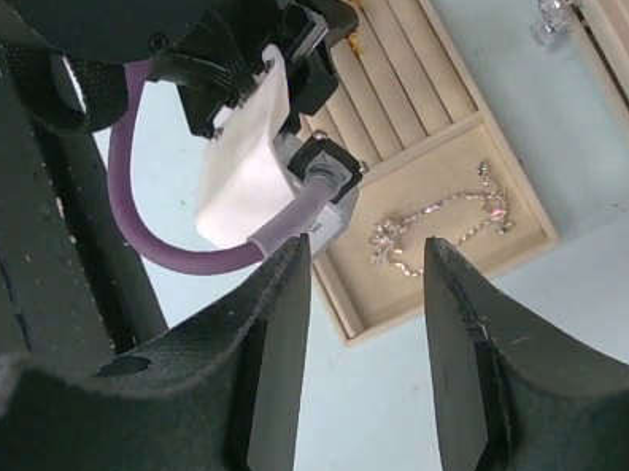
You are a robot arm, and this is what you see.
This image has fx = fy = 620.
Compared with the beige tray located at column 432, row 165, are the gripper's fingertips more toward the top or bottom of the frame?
Bottom.

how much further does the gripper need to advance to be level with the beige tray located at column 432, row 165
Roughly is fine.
6 inches.

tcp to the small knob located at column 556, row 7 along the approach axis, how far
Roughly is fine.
7 inches.

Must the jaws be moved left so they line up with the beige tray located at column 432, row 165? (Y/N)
N.

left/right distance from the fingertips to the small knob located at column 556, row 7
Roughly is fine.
Right by 4 inches.

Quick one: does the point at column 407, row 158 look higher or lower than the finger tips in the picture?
Higher.

